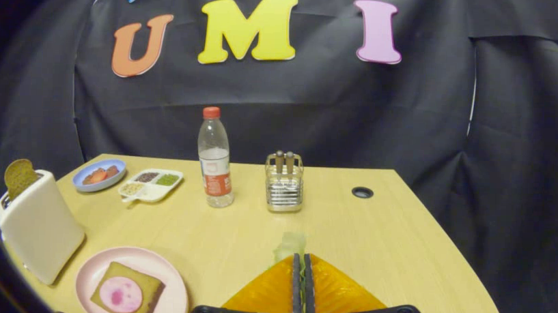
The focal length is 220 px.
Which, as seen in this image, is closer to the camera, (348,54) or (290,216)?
(290,216)

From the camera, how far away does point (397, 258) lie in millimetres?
286

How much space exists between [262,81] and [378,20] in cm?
50.6

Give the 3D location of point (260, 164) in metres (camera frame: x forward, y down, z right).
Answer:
(0.834, 0.032, -0.071)

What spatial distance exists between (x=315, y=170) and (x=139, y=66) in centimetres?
86.9

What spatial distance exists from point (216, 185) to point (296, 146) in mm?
423

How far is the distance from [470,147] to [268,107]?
0.80 m

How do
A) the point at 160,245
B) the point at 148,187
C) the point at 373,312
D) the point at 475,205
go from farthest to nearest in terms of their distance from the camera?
the point at 475,205 > the point at 148,187 > the point at 160,245 > the point at 373,312

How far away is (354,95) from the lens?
717 mm

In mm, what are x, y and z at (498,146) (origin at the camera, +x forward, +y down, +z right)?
(461, -47, 736)

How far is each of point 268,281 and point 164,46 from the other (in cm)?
95.6

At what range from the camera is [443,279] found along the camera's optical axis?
0.687 feet

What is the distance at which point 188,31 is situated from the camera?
669 millimetres

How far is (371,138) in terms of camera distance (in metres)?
0.77

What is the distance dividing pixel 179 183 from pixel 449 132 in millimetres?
961

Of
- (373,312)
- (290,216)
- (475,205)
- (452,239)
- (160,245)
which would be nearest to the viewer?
(373,312)

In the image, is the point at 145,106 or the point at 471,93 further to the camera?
the point at 145,106

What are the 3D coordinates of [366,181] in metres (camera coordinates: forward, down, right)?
(0.580, 0.082, 0.244)

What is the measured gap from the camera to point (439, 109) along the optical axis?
65.4 cm

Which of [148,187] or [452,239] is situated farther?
[452,239]

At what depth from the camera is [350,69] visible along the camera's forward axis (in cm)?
68.0

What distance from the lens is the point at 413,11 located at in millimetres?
534

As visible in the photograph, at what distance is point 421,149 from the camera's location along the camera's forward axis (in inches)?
28.68
